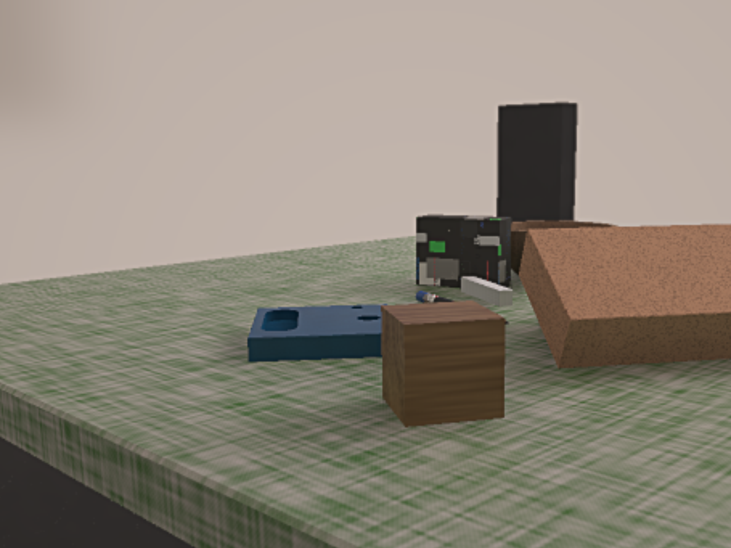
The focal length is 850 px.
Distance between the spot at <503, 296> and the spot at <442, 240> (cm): 10.1
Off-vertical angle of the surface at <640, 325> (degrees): 27
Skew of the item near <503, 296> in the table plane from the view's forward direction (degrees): 17
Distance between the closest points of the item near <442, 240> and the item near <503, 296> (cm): 0.6
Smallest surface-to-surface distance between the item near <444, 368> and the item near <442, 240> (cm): 27.7
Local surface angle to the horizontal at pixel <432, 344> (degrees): 90
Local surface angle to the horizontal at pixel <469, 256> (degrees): 90
